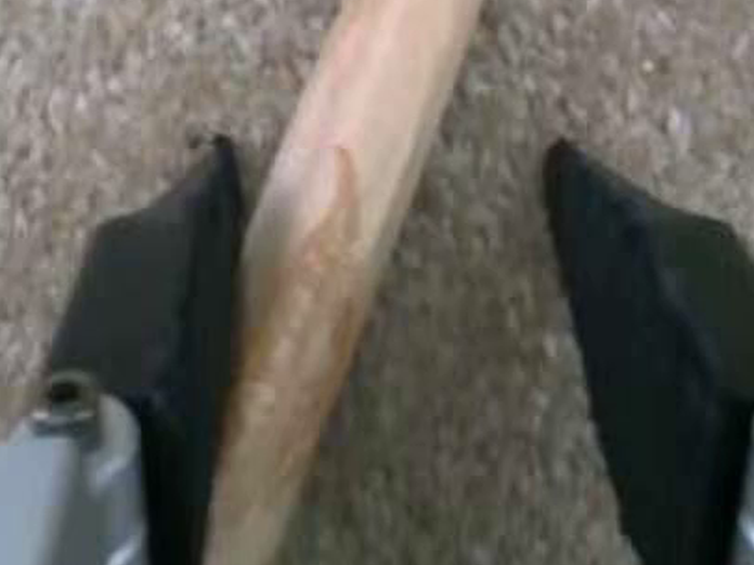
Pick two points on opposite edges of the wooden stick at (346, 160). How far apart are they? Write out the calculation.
Real size ≈ 2.1 cm
Endpoints: (283, 137), (417, 187)
Size in the image = sqrt((417 - 283)^2 + (187 - 137)^2) = 143 px
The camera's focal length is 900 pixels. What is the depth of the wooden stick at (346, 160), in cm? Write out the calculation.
Distance from the camera = focal length * real size / size in the image = 900 * 2.1 / 143 = 13.2 cm
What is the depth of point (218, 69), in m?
0.157
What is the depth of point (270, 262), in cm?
12.1
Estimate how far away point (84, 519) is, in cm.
7.7
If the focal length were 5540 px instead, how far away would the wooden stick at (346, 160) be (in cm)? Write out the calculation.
Distance from the camera = focal length * real size / size in the image = 5540 * 2.1 / 143 = 81.4 cm
